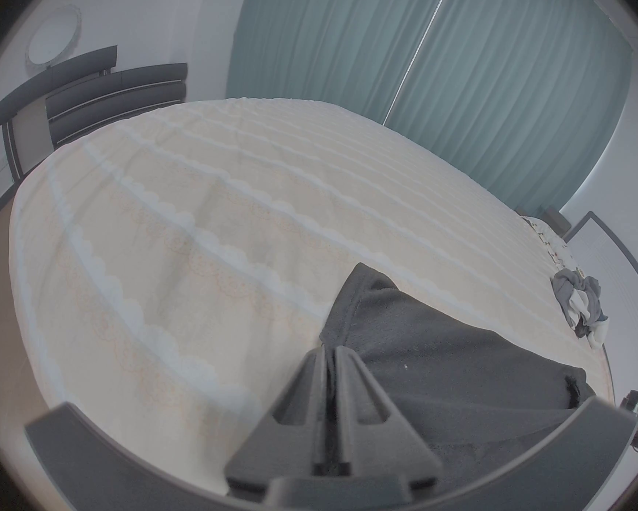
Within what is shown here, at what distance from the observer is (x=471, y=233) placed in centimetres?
31.2

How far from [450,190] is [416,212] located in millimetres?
316

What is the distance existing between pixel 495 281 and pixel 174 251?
399mm

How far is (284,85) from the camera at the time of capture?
1291 millimetres

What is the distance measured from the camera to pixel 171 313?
98 millimetres

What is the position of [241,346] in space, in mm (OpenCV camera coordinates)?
(-46, 53, 102)

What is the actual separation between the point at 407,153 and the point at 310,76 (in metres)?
1.285

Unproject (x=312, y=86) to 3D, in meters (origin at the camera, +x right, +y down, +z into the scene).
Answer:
(-0.071, -1.368, 1.234)

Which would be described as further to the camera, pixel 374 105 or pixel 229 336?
pixel 374 105

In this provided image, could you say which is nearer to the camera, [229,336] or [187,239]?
[229,336]

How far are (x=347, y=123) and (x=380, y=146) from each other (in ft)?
0.761

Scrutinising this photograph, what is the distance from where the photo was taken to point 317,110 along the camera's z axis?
2.217 feet

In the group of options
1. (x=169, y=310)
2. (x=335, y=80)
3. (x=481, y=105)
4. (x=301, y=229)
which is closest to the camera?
(x=169, y=310)

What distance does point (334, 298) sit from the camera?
14.1cm

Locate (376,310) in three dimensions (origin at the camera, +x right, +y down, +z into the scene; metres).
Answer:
(0.039, 0.038, 0.125)

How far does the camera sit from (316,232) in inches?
7.17

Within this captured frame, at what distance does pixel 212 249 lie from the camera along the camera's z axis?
13.5 centimetres

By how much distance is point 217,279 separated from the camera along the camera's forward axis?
0.123 metres

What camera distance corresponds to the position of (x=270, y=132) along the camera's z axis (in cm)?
32.7

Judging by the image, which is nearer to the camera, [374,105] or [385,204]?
[385,204]

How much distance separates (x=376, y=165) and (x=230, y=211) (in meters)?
0.323

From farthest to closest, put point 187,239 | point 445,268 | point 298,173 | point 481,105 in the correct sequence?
1. point 481,105
2. point 298,173
3. point 445,268
4. point 187,239

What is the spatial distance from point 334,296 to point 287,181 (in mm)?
154
